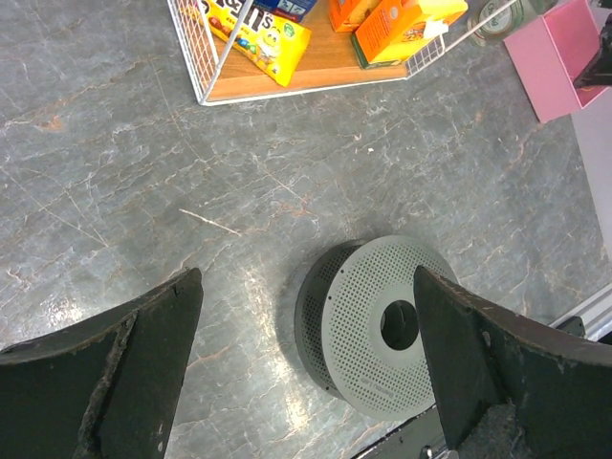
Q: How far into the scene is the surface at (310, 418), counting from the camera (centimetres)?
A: 42.3 cm
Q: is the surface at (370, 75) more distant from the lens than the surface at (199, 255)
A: yes
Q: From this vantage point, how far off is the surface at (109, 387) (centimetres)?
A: 8.2 cm
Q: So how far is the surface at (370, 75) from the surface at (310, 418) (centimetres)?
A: 43.4 cm
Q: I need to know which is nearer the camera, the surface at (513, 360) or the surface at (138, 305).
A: the surface at (513, 360)
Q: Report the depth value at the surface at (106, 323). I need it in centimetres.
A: 9.1 cm
